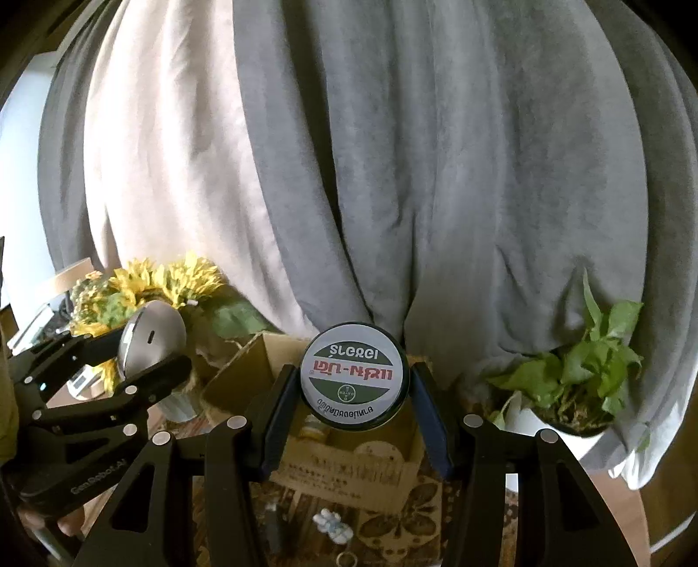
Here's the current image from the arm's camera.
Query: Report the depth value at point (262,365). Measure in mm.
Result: Depth: 362 mm.
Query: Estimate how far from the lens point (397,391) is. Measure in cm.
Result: Somewhere near 10.4 cm.
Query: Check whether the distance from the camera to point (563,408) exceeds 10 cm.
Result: Yes.
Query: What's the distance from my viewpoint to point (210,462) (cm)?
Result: 5.3 cm from the camera.
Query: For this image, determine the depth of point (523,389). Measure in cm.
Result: It's 20.4 cm away.
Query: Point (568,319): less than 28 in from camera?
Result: Yes.
